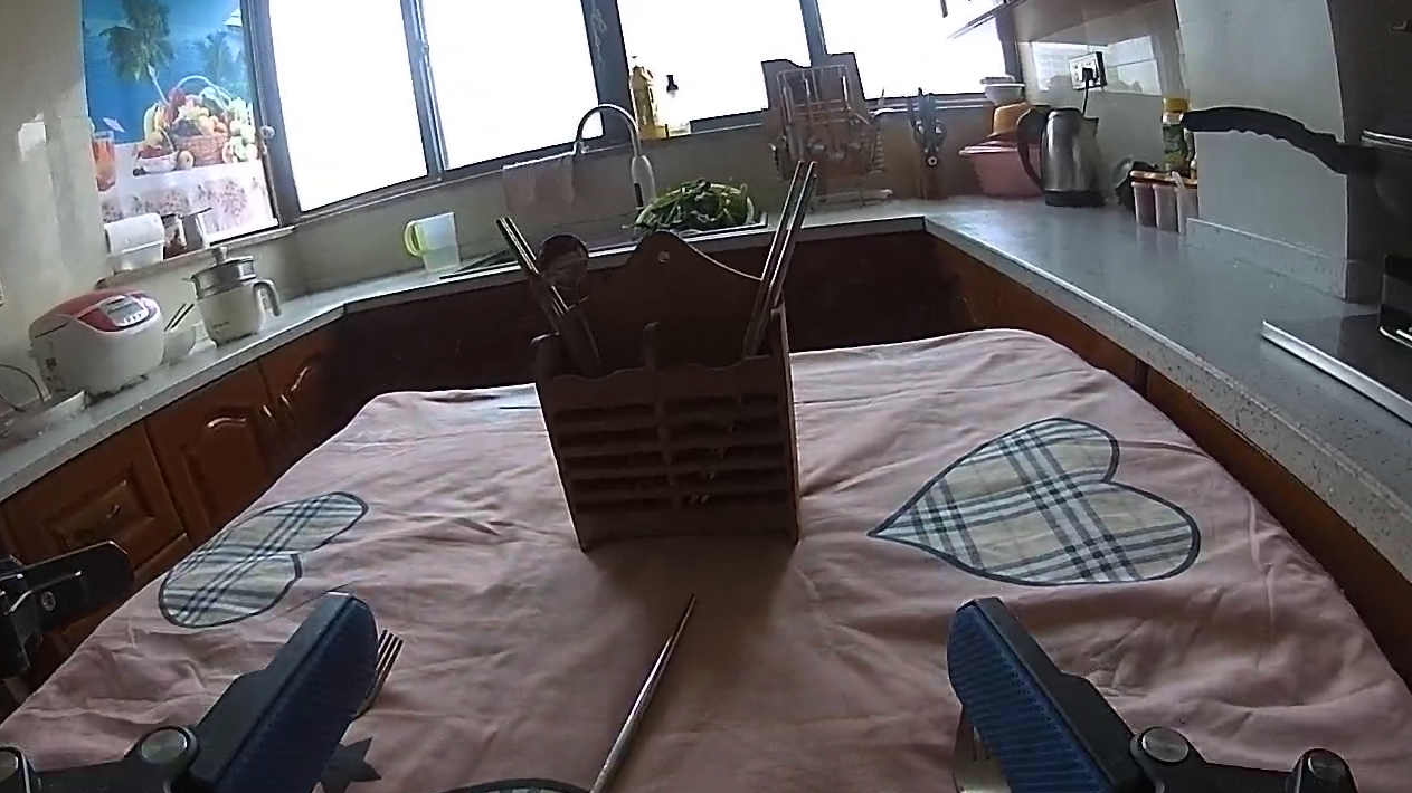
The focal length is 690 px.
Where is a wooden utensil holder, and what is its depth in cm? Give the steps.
Pixel: (676, 447)
Opposite edges: (552, 450), (794, 424)
Apparent size = √((794 - 552)² + (450 - 424)²) = 243 px
Real size ≈ 14.4 cm
Distance from the camera = focal length · real size / apparent size = 690 · 14.4 / 243 = 40.9 cm
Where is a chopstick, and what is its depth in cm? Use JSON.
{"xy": [621, 745], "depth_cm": 26.1}
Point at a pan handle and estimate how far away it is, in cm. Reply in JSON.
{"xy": [1211, 120], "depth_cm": 41.1}
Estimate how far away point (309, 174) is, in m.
2.301
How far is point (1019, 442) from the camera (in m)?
0.438
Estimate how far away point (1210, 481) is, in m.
0.330
